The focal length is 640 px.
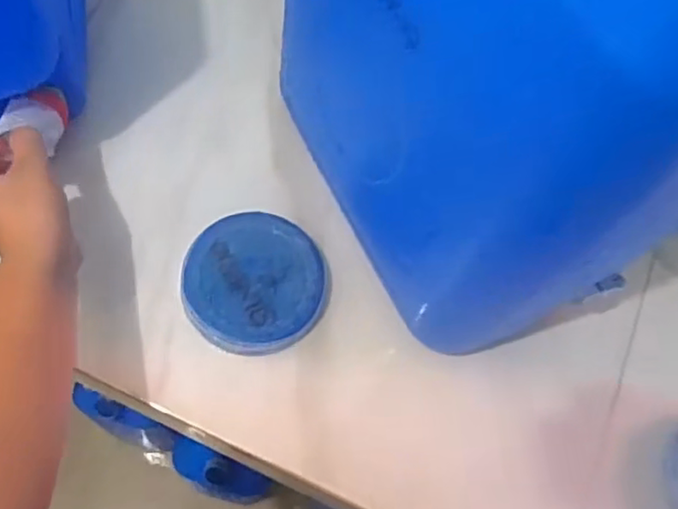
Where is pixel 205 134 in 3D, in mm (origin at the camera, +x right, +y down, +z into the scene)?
(-133, -116, 618)

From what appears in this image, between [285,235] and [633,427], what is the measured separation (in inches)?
12.59

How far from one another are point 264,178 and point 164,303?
0.504ft

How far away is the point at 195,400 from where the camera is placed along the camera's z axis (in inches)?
20.19

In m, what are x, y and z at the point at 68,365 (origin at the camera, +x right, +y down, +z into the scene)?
(-0.184, 0.075, 0.413)

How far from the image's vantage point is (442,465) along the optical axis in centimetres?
53.4

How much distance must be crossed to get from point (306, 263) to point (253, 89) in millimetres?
203

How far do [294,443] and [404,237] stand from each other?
0.617 ft

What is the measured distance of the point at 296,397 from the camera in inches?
20.66

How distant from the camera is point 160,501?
4.515 feet

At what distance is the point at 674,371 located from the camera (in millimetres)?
566

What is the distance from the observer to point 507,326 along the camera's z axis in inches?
20.35

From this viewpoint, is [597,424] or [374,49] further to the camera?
[597,424]

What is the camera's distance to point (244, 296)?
1.733 feet

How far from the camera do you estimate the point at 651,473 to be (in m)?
0.531

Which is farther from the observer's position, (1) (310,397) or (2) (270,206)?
(2) (270,206)

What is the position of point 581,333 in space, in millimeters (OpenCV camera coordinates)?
(205, 70, 586)

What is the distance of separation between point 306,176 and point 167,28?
8.81 inches

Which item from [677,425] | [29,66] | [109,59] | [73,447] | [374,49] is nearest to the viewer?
[374,49]

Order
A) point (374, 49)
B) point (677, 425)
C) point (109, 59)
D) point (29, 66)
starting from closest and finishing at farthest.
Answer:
point (374, 49) < point (29, 66) < point (677, 425) < point (109, 59)

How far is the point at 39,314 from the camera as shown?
0.391 m

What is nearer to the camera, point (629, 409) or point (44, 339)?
point (44, 339)

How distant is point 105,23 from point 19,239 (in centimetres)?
31.5
